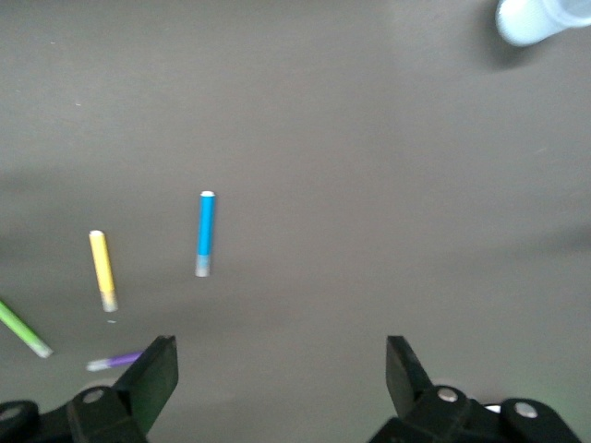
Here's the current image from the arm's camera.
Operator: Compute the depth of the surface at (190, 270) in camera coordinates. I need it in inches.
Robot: 22
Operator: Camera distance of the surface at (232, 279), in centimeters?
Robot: 56
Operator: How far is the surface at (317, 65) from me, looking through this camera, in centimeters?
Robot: 48
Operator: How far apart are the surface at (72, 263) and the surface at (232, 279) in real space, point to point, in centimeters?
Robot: 25
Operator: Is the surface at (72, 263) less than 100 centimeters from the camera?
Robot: Yep
